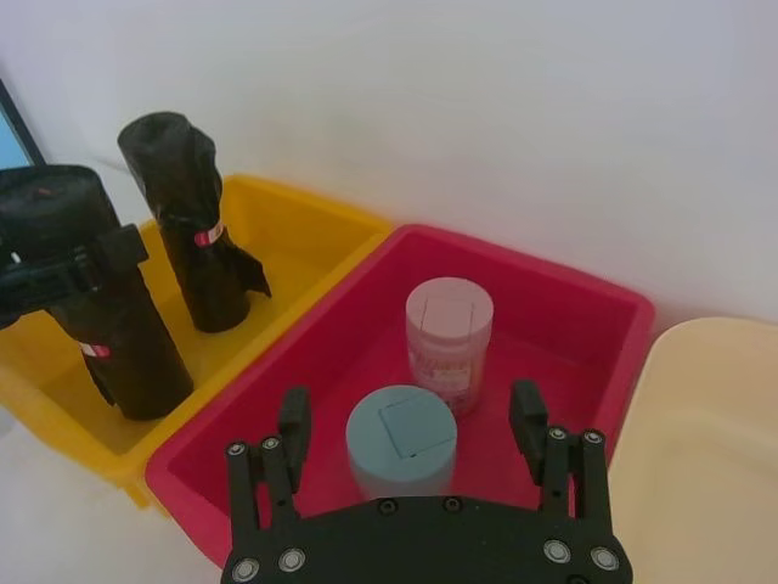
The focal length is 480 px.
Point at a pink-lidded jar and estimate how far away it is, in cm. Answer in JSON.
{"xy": [450, 321], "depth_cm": 26.3}
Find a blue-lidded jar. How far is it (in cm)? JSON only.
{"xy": [401, 439], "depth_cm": 20.7}
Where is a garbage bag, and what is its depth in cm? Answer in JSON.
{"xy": [116, 330], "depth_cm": 25.9}
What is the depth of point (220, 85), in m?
0.407
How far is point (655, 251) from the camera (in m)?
0.282
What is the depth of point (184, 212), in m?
0.301
